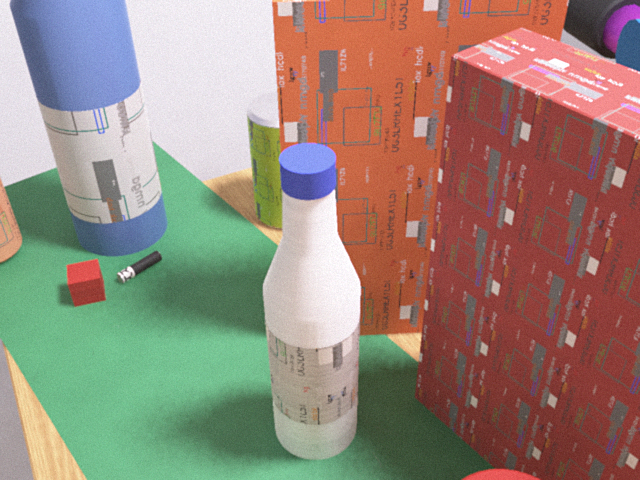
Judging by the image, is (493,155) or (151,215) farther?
(151,215)

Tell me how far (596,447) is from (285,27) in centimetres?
30.1

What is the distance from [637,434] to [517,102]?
0.18m

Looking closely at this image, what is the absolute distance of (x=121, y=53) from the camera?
575 mm

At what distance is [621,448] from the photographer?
386mm

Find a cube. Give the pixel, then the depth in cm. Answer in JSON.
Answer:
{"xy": [85, 282], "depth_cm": 61.3}

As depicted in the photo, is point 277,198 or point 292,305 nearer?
point 292,305

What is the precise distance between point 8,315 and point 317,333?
0.33 meters

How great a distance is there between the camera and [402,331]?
592 millimetres

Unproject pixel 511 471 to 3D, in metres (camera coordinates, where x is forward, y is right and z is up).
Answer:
(0.366, 0.098, -0.119)

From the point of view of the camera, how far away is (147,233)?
2.229ft

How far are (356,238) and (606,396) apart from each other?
21.2 centimetres

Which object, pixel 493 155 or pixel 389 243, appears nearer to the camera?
pixel 493 155

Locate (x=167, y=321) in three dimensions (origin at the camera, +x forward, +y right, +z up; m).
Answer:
(0.610, -0.131, -0.070)

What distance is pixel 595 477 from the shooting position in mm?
413

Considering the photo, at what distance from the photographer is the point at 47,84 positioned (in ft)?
1.87

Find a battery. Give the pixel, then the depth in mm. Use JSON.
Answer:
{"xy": [139, 267], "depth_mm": 652}

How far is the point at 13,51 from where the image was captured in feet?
3.02

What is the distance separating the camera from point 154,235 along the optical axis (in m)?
0.69
